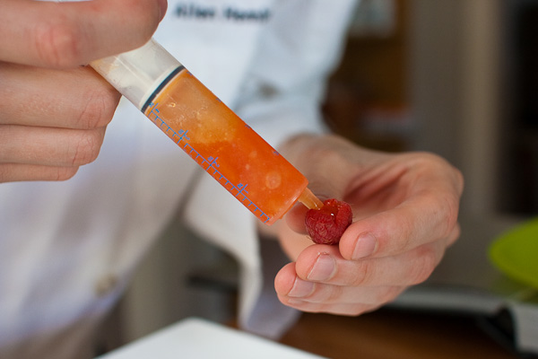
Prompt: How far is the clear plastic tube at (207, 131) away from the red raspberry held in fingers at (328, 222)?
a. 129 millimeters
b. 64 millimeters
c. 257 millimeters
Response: b. 64 millimeters

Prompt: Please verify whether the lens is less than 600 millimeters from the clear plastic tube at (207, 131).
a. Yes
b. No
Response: a. Yes

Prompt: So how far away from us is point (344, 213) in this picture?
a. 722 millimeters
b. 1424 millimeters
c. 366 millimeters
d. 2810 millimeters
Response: c. 366 millimeters

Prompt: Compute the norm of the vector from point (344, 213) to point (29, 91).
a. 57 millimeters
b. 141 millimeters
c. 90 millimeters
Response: b. 141 millimeters

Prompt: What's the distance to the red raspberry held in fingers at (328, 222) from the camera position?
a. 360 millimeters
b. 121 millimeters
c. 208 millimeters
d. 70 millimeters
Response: a. 360 millimeters

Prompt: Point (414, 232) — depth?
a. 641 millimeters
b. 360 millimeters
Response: b. 360 millimeters

